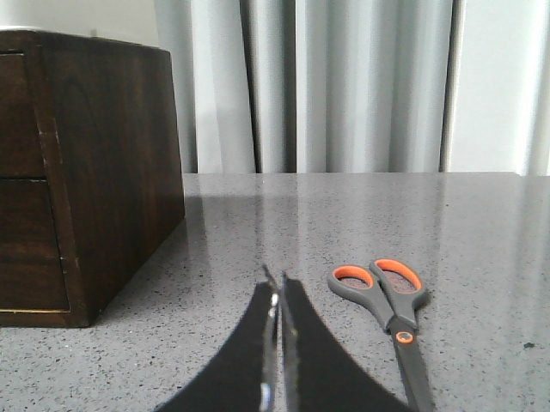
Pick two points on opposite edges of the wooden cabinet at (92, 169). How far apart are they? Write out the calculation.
Actual size: about 21.2 cm
Opposite edges: (92, 38), (92, 324)
Size in the image = 324 - 38 = 286 px
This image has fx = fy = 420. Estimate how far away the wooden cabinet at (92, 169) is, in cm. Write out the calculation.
Distance = focal length * actual size / size in the image = 420 * 21.2 / 286 = 31.1 cm
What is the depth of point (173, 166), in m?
0.498
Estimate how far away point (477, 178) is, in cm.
69.8
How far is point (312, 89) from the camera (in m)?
0.717
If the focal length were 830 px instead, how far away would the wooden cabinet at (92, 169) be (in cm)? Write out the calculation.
Distance = focal length * actual size / size in the image = 830 * 21.2 / 286 = 61.5 cm
